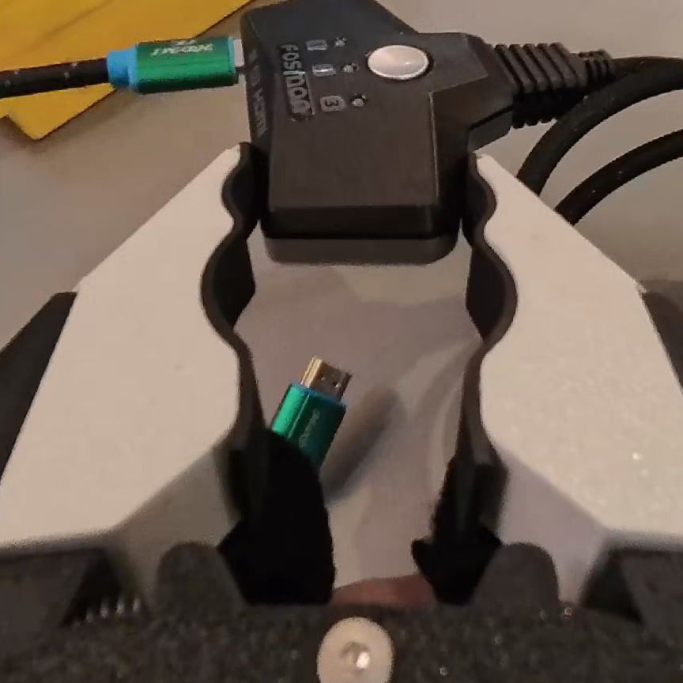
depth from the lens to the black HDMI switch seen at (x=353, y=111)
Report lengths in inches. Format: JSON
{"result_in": 5.1}
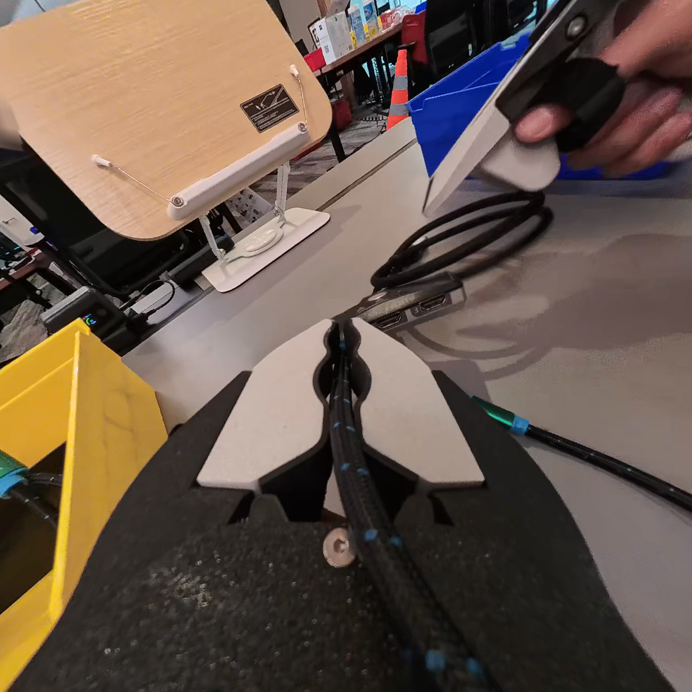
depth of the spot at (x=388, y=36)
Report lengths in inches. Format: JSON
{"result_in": 88.0}
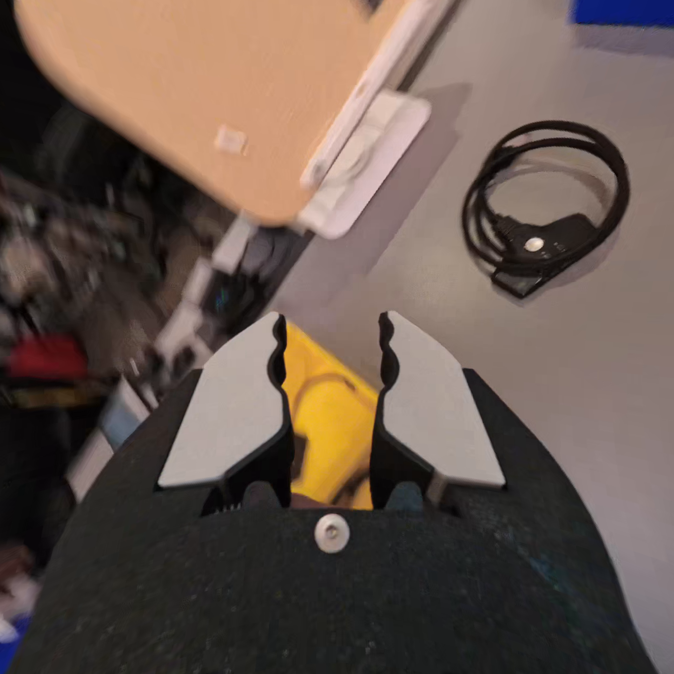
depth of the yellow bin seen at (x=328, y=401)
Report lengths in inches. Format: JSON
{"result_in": 14.6}
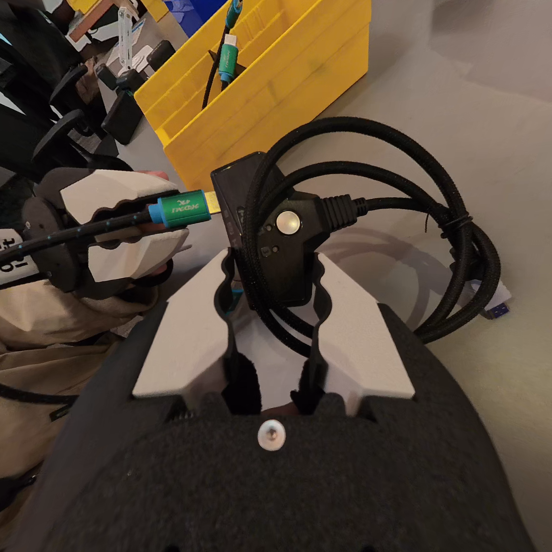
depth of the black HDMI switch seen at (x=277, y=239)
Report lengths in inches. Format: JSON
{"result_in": 5.3}
